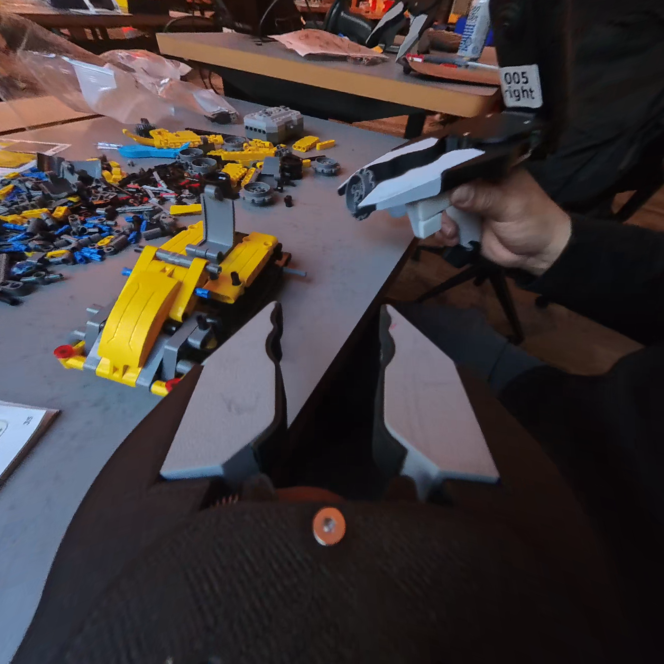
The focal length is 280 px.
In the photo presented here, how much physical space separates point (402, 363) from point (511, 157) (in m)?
0.208

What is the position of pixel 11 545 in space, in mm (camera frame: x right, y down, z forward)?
(-132, 88, 115)

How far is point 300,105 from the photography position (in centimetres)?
62.1

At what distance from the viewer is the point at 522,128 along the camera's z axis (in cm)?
21.1

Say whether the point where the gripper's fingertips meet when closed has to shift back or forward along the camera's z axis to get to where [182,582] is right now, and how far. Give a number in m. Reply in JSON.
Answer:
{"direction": "back", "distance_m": 0.109}

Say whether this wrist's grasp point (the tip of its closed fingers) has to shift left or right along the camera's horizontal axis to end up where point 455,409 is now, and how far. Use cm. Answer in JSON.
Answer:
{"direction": "right", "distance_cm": 3.4}

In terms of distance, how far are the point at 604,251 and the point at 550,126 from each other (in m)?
0.120

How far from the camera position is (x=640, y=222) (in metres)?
1.949

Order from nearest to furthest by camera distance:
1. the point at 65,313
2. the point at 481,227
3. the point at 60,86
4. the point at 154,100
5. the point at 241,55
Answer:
the point at 65,313
the point at 481,227
the point at 60,86
the point at 154,100
the point at 241,55

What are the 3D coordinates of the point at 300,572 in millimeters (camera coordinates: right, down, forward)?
(-5, 38, 44)

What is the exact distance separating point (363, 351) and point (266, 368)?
167mm

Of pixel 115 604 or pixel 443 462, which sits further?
pixel 443 462

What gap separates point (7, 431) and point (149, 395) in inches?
2.48

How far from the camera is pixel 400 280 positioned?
4.359ft

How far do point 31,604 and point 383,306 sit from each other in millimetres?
178

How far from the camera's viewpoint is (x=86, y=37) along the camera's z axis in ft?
4.508

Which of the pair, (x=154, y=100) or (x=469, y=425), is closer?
(x=469, y=425)

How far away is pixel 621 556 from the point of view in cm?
12.3

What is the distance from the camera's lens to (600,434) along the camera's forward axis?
0.547 ft

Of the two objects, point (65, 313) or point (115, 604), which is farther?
point (65, 313)

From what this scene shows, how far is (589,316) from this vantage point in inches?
11.70

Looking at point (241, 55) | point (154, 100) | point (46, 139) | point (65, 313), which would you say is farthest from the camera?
point (241, 55)

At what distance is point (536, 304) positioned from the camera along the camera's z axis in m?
1.278

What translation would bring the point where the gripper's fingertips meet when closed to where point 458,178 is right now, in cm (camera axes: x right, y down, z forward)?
(9.4, -10.0, 5.6)

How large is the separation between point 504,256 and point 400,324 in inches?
9.24

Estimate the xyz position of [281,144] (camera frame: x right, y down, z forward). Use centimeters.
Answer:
(-8.3, -30.9, 45.9)

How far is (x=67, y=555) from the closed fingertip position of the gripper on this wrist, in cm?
12.5
